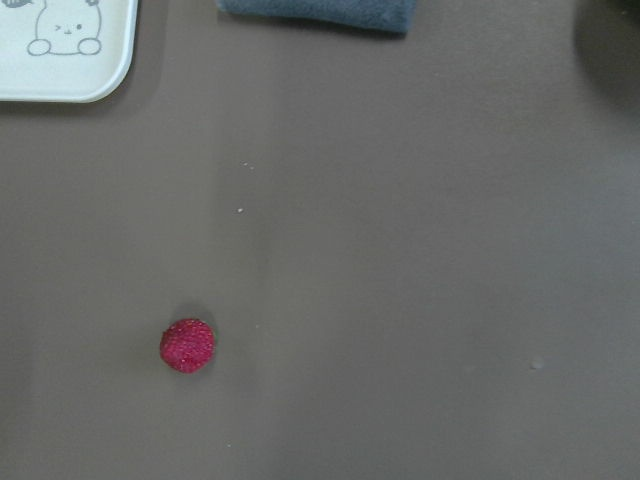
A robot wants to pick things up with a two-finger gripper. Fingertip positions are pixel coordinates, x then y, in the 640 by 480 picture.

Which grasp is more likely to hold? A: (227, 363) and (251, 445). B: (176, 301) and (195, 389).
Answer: B

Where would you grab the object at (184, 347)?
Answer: [[147, 343], [234, 346]]

